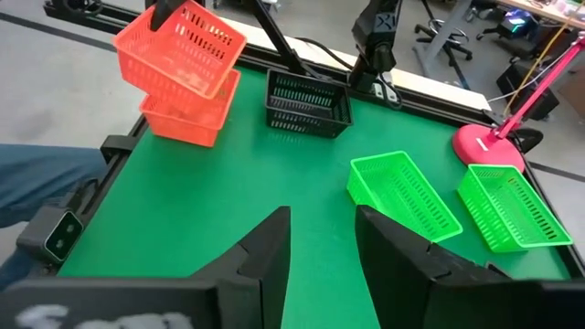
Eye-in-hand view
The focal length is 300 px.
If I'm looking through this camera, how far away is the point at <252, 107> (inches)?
Roughly 20.8 in from the viewpoint.
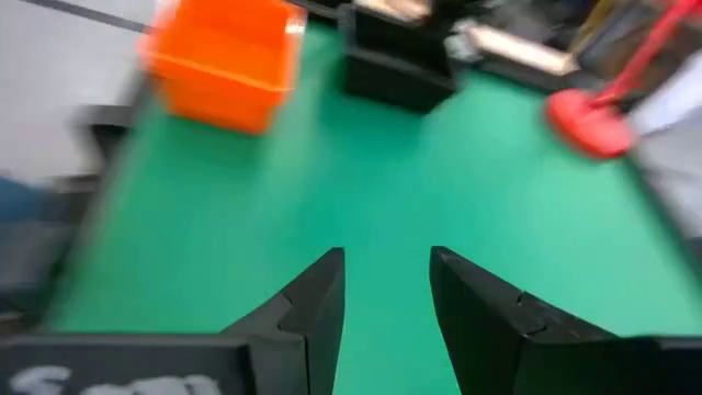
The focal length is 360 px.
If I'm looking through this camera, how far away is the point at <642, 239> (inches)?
Roughly 18.3 in from the viewpoint.
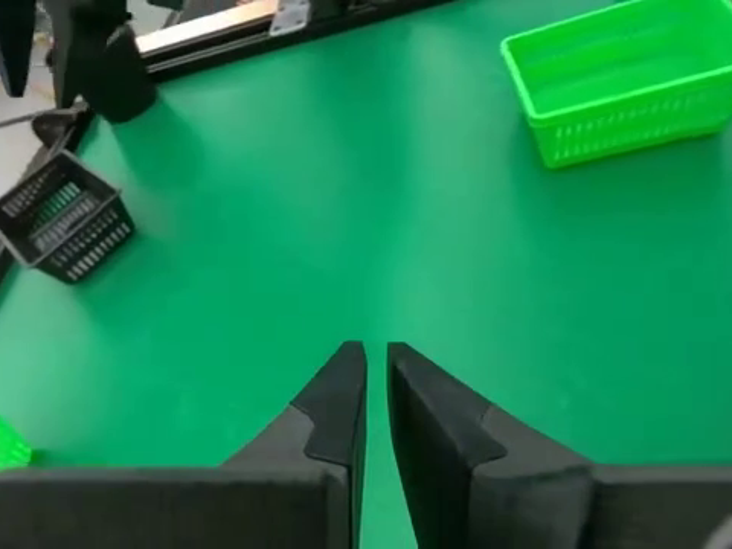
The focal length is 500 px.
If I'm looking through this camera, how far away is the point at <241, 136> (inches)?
Roughly 22.5 in from the viewpoint.
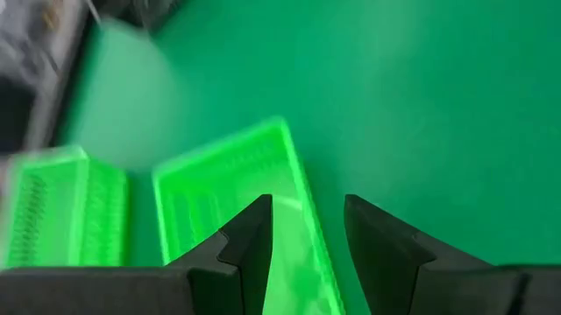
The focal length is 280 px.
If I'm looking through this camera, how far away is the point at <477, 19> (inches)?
Roughly 8.1 in from the viewpoint.
